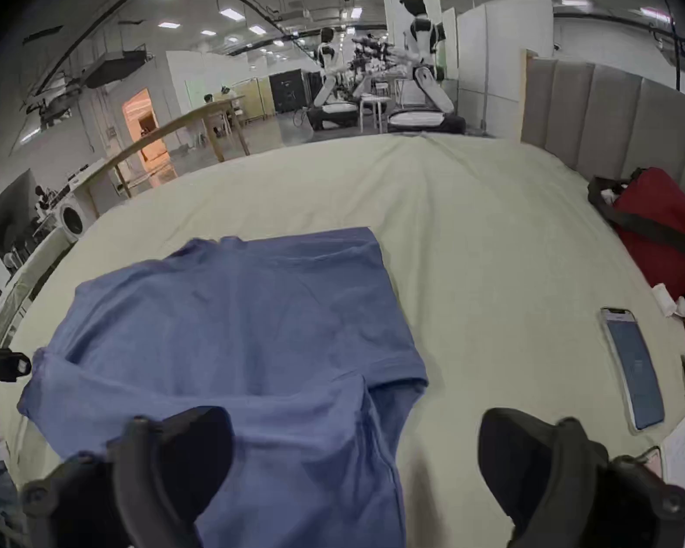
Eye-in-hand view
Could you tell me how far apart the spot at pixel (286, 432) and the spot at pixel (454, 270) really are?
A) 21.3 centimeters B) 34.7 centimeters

A

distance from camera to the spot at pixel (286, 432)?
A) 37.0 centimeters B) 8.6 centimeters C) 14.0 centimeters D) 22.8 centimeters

C

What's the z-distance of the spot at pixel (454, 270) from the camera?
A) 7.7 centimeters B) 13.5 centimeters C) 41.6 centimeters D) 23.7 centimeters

D

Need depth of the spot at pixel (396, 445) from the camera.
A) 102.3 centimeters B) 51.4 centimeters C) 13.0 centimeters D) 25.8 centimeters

C

